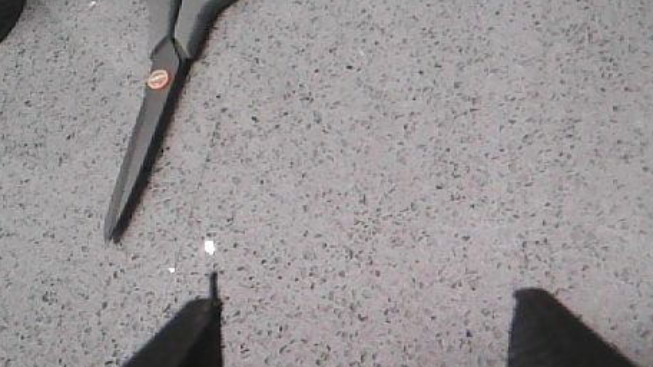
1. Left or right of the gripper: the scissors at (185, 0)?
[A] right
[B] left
B
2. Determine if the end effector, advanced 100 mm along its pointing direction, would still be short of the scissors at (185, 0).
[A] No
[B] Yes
B
